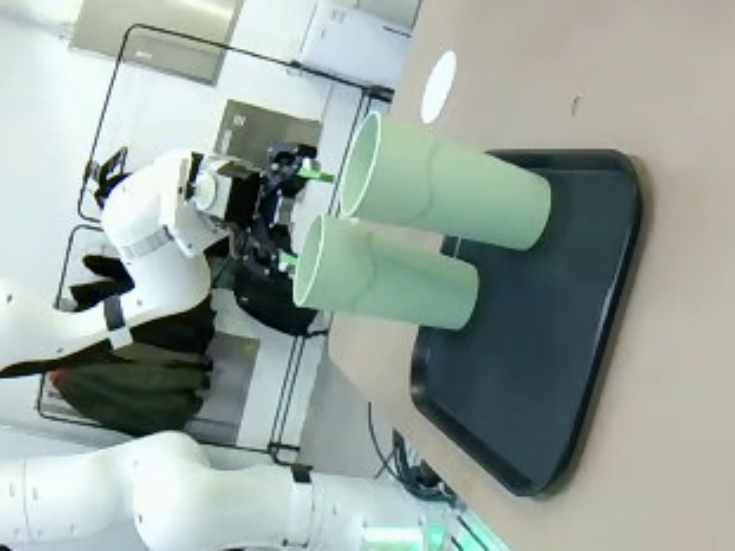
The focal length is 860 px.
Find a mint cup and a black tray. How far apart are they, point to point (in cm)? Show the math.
Mint cup: pixel (407, 176), depth ≈ 62.7 cm
Black tray: pixel (506, 386), depth ≈ 71.0 cm
Offset in the image plane ≈ 17.4 cm
Depth offset = 71.0 - 62.7 = 8.3 cm
Distance = √(offset in the image plane² + depth offset²) = √(17.4² + 8.3²) = 19.3 cm
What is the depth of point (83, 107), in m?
3.827
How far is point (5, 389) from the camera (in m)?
3.997
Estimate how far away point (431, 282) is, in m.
0.768
